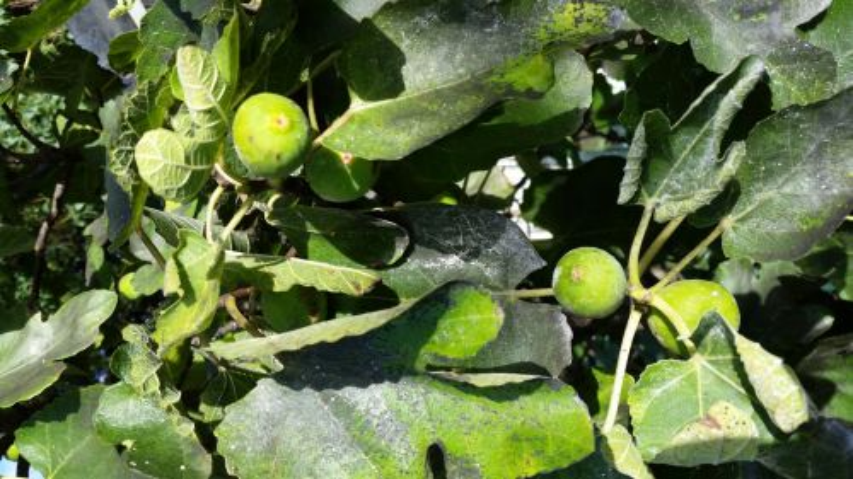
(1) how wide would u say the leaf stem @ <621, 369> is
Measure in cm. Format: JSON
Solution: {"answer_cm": 0.4}
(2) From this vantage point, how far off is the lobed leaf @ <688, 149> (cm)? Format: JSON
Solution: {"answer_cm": 57.1}
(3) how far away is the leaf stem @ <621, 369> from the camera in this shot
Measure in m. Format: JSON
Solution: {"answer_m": 0.560}
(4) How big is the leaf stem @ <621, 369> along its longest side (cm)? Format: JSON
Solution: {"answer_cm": 5.1}
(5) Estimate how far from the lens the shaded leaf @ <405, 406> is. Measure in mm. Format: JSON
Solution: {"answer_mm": 559}
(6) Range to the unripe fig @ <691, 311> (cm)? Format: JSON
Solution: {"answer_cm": 56.0}
